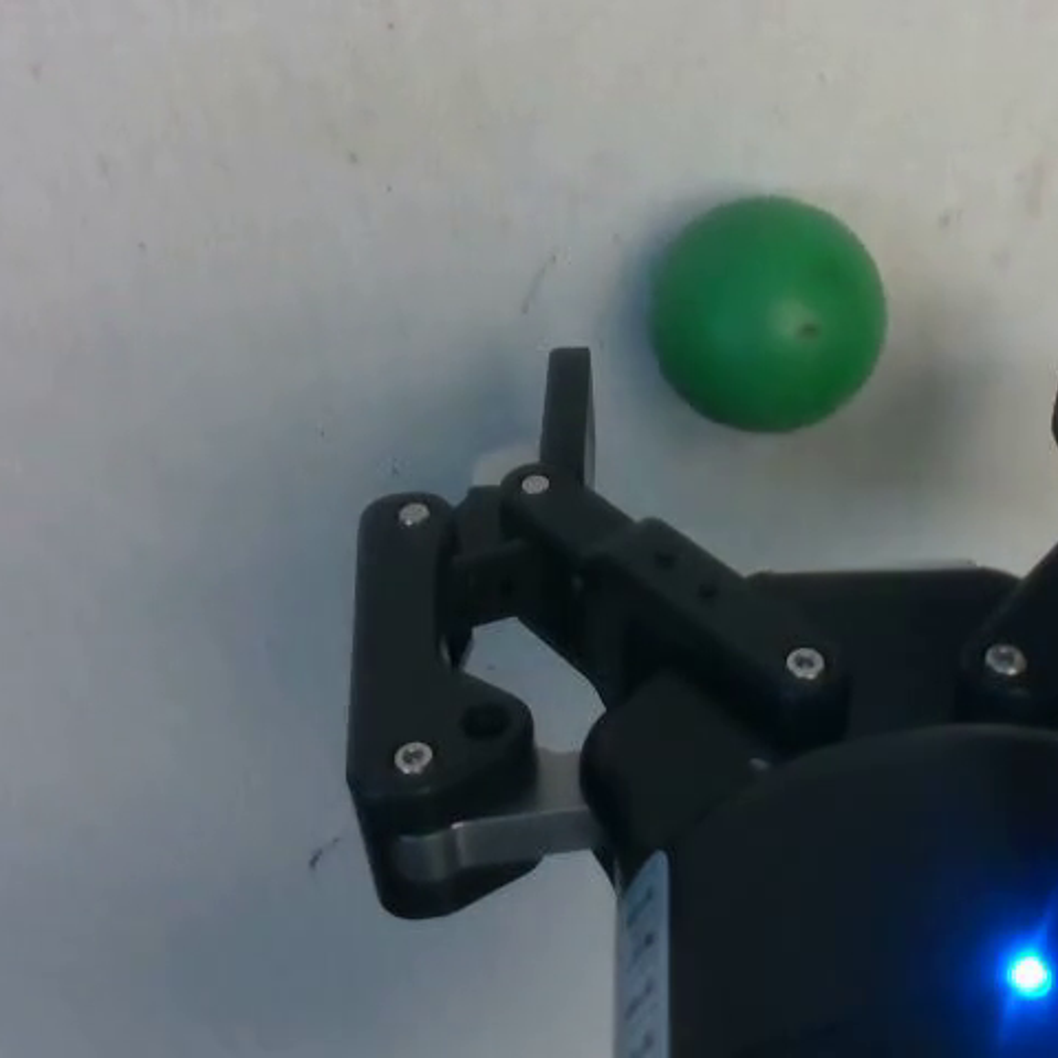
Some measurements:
Prompt: How wide is the ball where the fingers would close on it?
Response: 4.3 cm.

